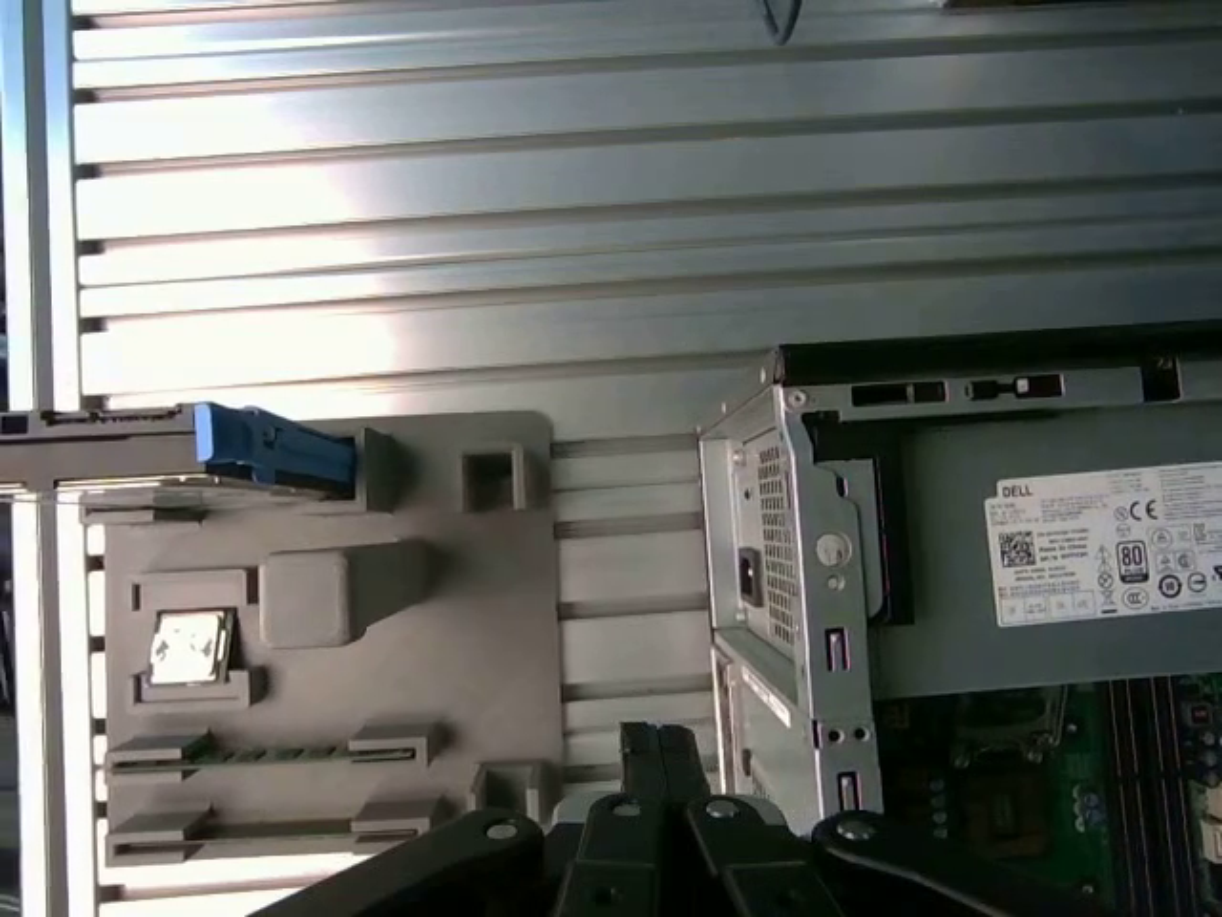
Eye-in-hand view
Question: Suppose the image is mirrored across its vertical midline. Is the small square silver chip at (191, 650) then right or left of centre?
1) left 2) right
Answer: 2)

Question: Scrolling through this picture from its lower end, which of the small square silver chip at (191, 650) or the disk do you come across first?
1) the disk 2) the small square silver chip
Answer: 2)

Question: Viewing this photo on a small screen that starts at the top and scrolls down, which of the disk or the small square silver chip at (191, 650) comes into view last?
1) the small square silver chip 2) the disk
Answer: 1)

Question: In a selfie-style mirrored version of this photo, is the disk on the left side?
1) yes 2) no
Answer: 2)

